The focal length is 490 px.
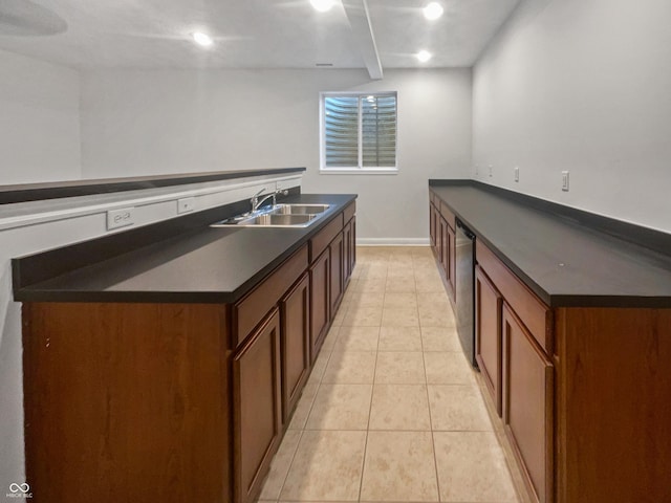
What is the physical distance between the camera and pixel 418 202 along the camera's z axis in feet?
22.4

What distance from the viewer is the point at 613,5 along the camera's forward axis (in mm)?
2209

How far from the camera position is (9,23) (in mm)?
4863

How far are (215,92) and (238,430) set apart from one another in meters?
6.25

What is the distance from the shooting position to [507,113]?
443 centimetres

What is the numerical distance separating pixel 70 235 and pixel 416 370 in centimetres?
196

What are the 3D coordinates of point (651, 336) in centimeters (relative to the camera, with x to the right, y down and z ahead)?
(80, 22, 125)

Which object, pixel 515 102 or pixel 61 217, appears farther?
pixel 515 102

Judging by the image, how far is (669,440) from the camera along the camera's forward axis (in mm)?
1260

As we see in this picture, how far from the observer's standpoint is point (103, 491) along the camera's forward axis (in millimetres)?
1358

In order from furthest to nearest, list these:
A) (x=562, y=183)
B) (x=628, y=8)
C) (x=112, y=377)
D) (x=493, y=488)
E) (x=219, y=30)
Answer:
(x=219, y=30)
(x=562, y=183)
(x=628, y=8)
(x=493, y=488)
(x=112, y=377)

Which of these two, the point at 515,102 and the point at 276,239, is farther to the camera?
the point at 515,102

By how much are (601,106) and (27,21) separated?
16.8 ft

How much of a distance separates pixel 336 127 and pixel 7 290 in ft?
20.0

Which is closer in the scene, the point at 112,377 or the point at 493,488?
the point at 112,377

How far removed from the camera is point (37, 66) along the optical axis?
6344mm

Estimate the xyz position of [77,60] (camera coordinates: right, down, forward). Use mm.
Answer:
(-3354, -2483, 6387)

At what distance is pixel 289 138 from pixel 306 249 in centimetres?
467

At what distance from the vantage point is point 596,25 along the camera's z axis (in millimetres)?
2420

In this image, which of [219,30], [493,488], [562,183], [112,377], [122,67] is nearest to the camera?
[112,377]

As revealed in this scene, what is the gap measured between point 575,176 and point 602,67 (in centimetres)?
61

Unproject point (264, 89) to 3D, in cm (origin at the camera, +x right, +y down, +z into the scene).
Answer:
(-97, -223, 678)

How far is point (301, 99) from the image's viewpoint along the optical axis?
6758mm
